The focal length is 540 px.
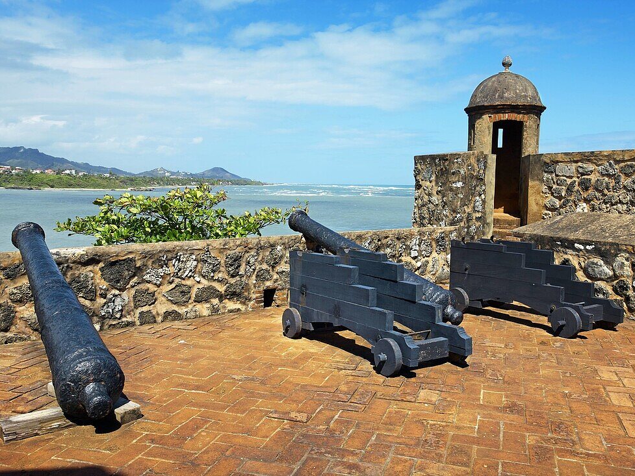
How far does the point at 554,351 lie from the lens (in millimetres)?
4853

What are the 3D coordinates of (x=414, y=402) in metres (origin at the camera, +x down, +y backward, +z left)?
(1.12, -3.67, -0.66)

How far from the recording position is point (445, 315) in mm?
4688

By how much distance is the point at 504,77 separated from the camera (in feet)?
32.3

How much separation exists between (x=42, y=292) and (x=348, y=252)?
2.62m

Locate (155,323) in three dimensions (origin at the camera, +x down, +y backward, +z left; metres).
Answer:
(0.91, -5.76, 1.73)

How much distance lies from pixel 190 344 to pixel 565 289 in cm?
394

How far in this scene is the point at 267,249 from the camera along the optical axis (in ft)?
21.3

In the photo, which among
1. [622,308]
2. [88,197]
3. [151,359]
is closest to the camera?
[151,359]

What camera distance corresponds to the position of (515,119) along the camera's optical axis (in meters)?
9.69

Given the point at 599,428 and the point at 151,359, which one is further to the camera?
the point at 151,359

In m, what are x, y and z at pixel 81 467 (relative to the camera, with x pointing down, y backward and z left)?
(1.17, -2.77, 1.21)

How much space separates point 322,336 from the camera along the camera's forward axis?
535cm

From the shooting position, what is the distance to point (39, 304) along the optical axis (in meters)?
3.49

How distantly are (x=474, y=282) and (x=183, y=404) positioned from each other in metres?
3.86

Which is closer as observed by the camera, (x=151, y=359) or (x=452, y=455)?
(x=452, y=455)

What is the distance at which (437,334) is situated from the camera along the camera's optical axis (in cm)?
440

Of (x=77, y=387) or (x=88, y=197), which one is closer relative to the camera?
(x=77, y=387)

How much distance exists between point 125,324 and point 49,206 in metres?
40.4

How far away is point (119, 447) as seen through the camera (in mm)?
2991

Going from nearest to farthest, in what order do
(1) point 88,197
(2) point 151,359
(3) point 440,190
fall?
(2) point 151,359, (3) point 440,190, (1) point 88,197

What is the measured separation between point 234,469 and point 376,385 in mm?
1506

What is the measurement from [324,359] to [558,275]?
2.91m
